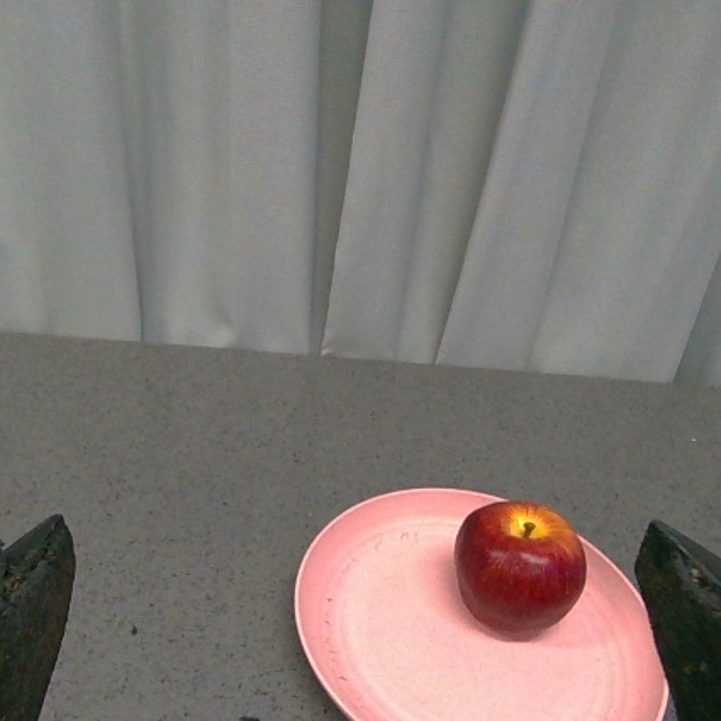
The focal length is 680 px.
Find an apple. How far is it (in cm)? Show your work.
Pixel: (519, 558)
Endpoints: (520, 503), (520, 637)
Apparent span = 637 - 503 = 134 px
Actual span ≈ 8.2 cm
Distance from the camera = focal length * actual span / apparent span = 680 * 8.2 / 134 = 41.6 cm
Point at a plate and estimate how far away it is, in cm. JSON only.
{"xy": [550, 713], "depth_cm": 38.7}
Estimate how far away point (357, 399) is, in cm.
67.1
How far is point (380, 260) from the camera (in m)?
0.675
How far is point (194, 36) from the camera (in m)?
0.584
